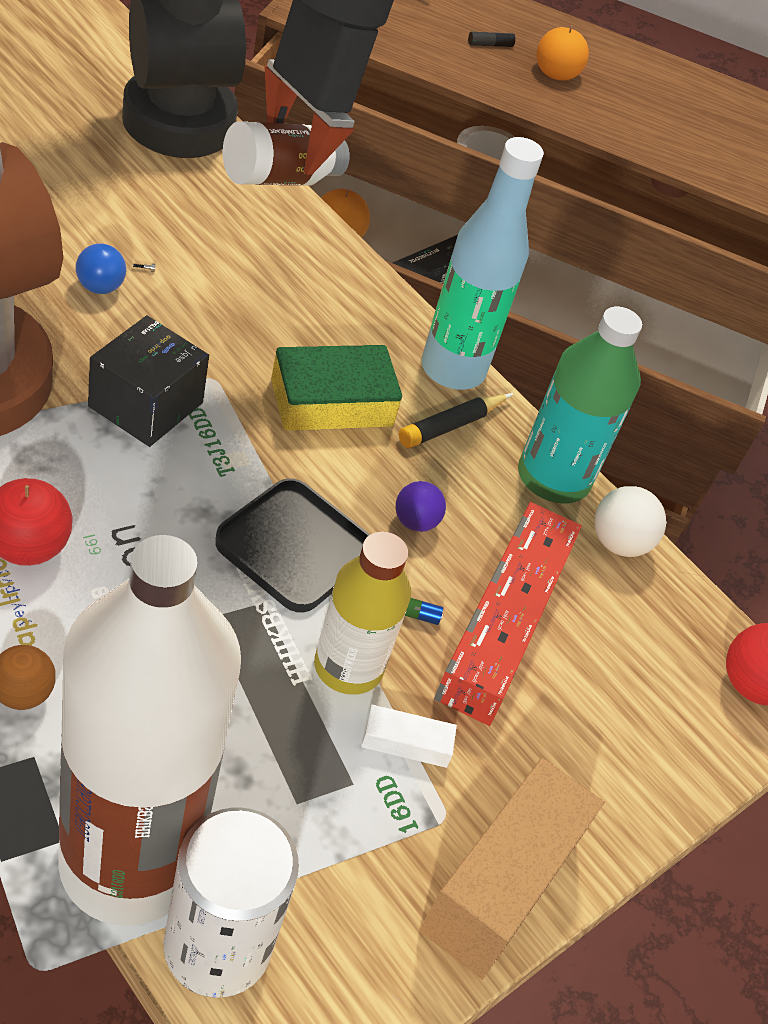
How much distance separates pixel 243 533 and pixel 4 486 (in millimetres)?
181

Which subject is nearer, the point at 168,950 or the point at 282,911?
the point at 282,911

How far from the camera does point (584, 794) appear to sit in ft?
2.865

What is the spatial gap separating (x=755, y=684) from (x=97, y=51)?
0.925 meters

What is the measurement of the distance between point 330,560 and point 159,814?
34.5cm

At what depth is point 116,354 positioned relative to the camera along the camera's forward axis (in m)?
1.050

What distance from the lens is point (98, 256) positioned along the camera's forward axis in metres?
1.141

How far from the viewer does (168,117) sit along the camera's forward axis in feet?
4.246

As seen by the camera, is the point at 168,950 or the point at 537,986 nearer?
the point at 168,950

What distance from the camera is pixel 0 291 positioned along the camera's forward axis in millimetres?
964

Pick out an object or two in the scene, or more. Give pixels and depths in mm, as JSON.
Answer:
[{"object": "ball", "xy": [25, 677], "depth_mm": 874}, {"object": "box", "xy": [147, 380], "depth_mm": 1038}]

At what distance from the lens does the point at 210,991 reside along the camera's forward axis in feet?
2.609

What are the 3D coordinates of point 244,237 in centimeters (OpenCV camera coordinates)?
(-13.0, -25.5, 125.8)

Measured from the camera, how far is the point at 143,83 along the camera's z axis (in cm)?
126.2

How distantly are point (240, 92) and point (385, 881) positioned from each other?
125.9 centimetres

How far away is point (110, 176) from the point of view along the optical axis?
4.188 ft

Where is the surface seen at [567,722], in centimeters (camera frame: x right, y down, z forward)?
(13.3, 15.3, 98.2)

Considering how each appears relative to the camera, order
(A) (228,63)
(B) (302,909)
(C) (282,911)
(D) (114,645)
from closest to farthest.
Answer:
(D) (114,645)
(C) (282,911)
(B) (302,909)
(A) (228,63)
